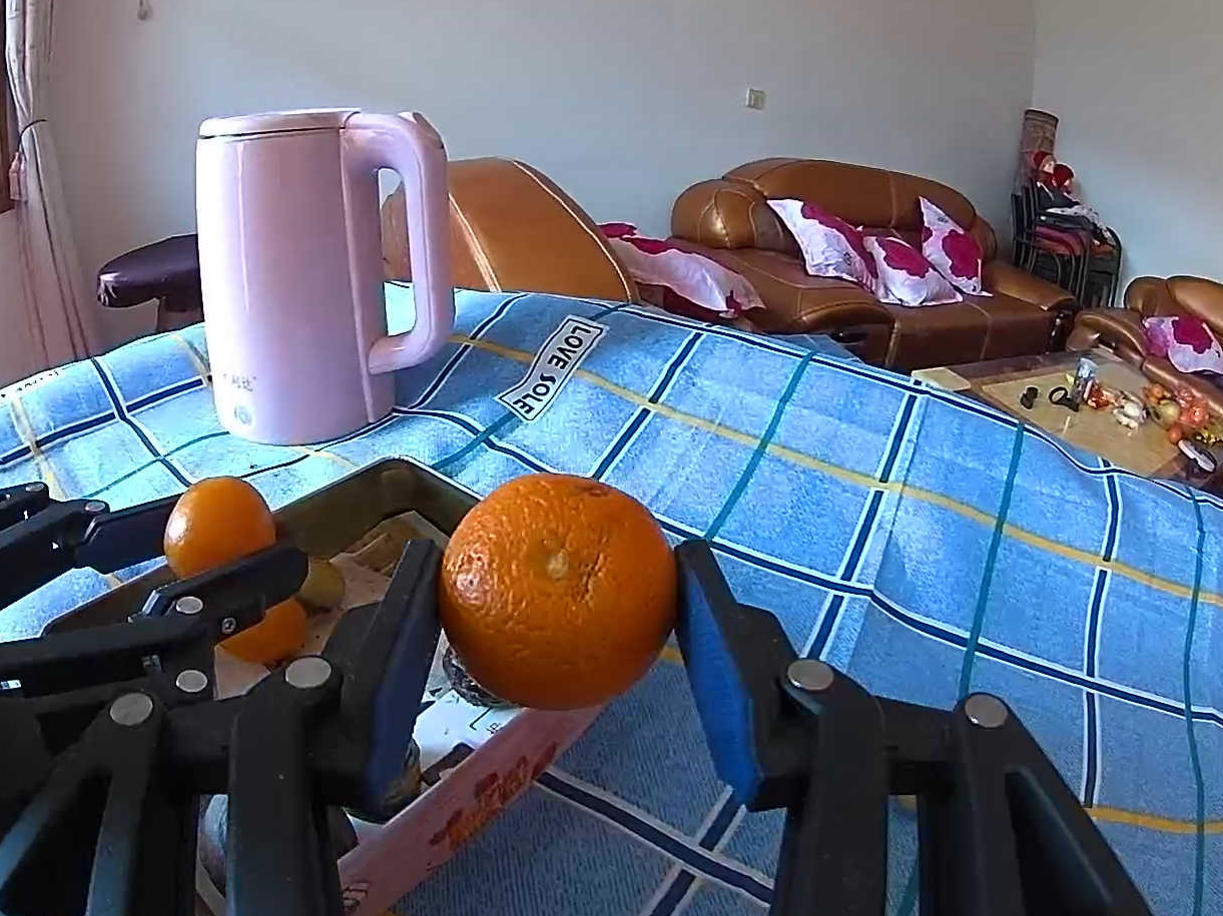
The fruit at pixel (559, 584) is fixed in place; which horizontal direction should the blue cloth at pixel (922, 539) be shifted to reach it? Answer: Left
to bring the fruit at pixel (559, 584) to the blue cloth at pixel (922, 539), closer to camera or farther from camera? Answer: Farther
Is the width of the fruit at pixel (559, 584) greater than 9.1 cm? (yes/no) Answer: No
